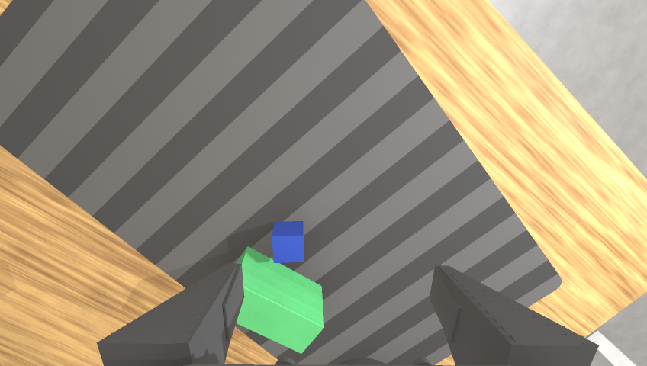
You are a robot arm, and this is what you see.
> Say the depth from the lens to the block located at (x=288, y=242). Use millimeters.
262 mm
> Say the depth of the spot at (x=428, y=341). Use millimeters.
342 mm
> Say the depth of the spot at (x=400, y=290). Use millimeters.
317 mm
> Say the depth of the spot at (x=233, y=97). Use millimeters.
245 mm
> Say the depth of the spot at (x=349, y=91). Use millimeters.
247 mm
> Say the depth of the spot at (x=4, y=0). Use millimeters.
216 mm
